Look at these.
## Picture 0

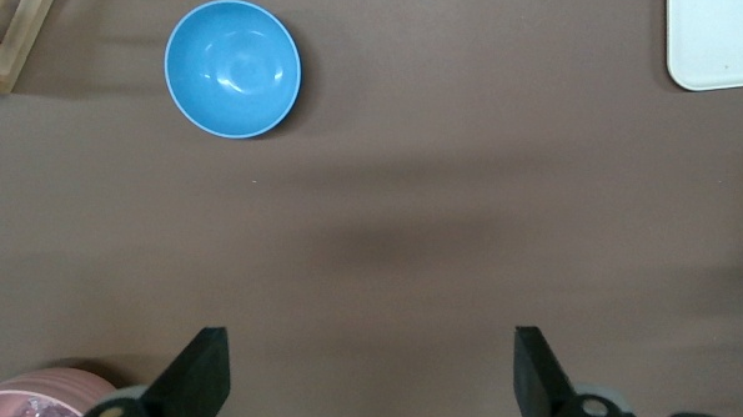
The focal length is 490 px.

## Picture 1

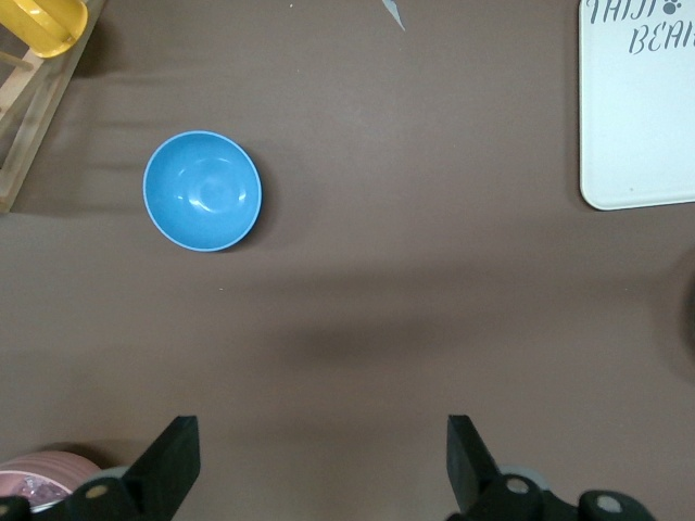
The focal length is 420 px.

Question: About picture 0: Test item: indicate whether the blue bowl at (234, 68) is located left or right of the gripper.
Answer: left

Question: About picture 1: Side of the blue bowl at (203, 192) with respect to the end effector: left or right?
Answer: left

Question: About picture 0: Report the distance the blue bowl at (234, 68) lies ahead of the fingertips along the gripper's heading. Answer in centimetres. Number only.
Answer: 36.1

